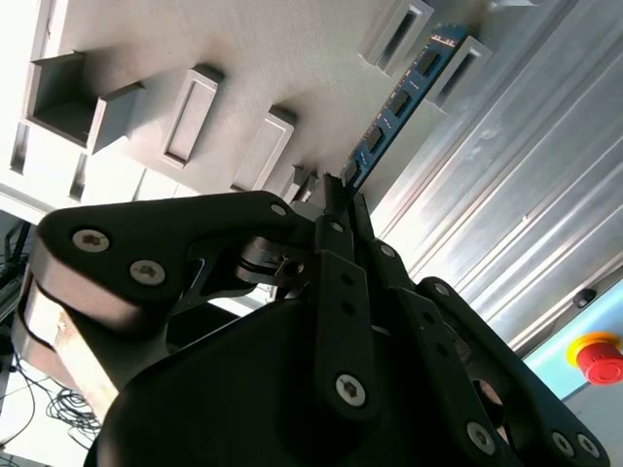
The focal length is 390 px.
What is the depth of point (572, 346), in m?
0.28
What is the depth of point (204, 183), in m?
0.25
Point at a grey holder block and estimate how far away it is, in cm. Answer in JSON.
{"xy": [54, 78], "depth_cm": 19.8}
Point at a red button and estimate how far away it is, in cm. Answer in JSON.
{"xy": [600, 360], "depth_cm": 25.8}
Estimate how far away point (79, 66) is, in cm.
21.4
